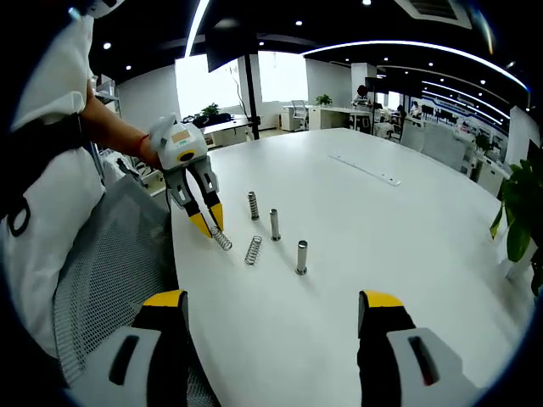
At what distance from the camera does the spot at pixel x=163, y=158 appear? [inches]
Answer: 8.2
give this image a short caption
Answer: gripper handling springs on a white table
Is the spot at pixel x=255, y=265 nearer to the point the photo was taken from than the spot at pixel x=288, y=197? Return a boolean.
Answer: true
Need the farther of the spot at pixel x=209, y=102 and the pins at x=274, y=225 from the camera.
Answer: spot at pixel x=209, y=102
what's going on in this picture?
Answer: a person is using a hand-held gripper with yellow tips to hold a spring at a white table, with a few other small metal parts standing or lying nearby in an office.
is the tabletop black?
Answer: no, the tabletop is white.
